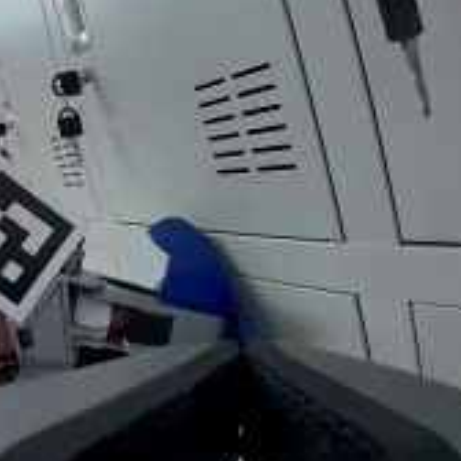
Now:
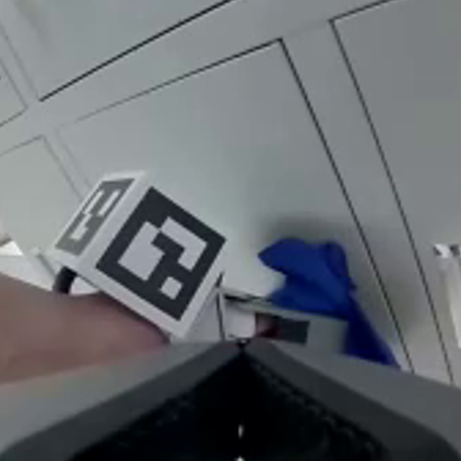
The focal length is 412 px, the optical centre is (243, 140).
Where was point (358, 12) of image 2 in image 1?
[439, 306]
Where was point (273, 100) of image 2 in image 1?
[337, 336]
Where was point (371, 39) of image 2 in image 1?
[448, 334]
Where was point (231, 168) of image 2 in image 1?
hidden
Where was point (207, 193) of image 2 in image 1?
hidden
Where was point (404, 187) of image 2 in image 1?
hidden
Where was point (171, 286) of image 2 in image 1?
moved
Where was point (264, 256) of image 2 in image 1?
hidden
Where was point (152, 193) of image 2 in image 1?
moved
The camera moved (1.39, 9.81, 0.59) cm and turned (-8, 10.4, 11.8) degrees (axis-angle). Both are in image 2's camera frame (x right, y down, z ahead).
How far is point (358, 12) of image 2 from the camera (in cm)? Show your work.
Same point in image 1: (439, 306)
Lens distortion: too large to triangulate
Estimated depth ≈ 19.4 cm
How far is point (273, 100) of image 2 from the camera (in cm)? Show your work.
Same point in image 1: (337, 336)
Lens distortion: too large to triangulate
Estimated depth ≈ 24.5 cm
